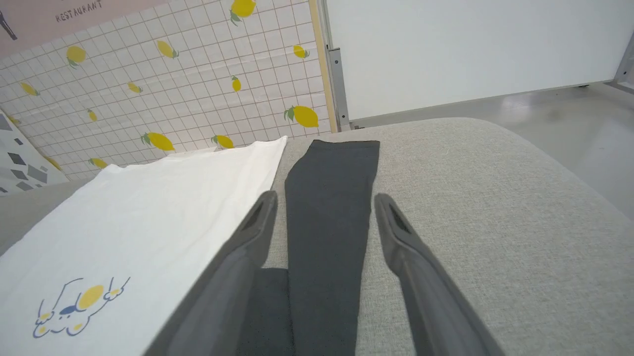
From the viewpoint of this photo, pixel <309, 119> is 812 mm away.
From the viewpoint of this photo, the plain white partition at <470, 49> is 810 mm away.
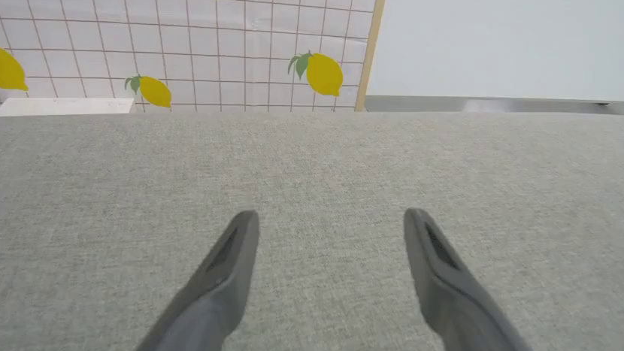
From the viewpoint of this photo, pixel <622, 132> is 343 mm away.
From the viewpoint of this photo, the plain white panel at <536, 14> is 927 mm away.
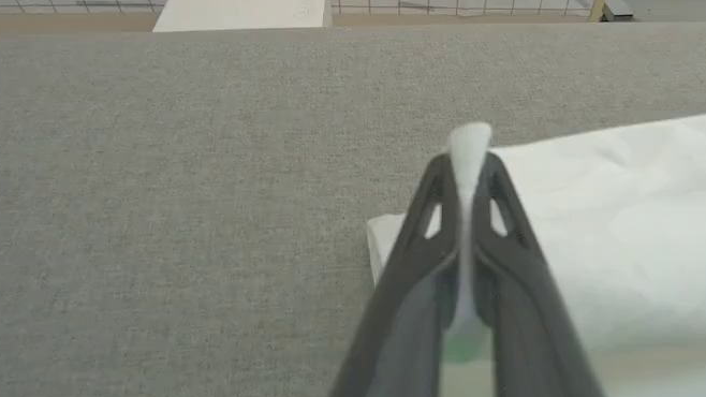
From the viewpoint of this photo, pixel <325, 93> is 297 mm away.
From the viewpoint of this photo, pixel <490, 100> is 289 mm away.
